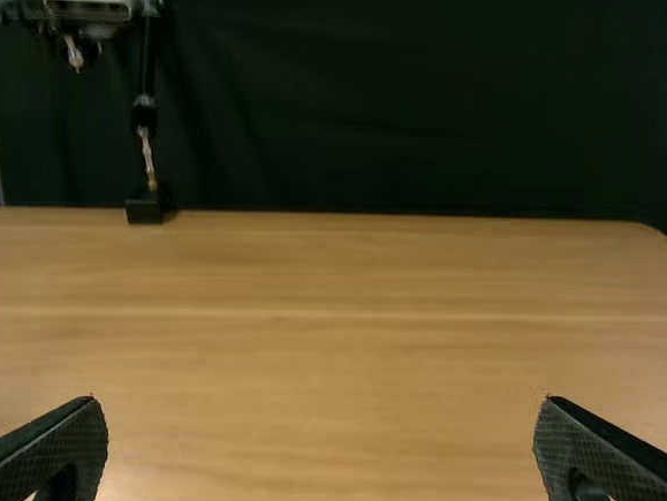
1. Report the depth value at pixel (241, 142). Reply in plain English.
Looks like 0.714 m.
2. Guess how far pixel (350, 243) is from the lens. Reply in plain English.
The depth is 0.563 m.
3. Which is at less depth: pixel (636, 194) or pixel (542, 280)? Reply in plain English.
Pixel (542, 280) is closer to the camera.
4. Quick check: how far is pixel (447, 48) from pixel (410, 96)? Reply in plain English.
Somewhere around 0.079 m.
